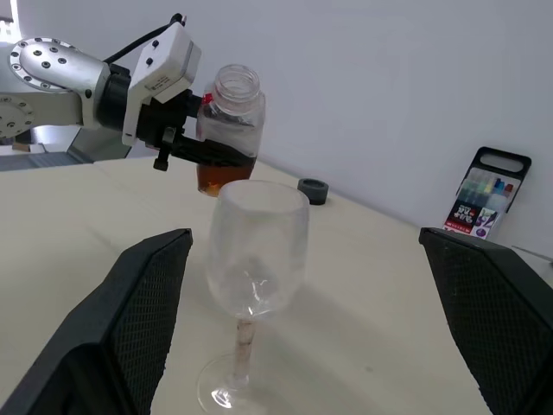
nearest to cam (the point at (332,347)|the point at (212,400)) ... The point at (212,400).
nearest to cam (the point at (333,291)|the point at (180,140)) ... The point at (180,140).
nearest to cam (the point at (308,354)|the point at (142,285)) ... The point at (142,285).
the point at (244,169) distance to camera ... 33.0 centimetres.
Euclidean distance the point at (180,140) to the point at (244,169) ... 6.7 centimetres.
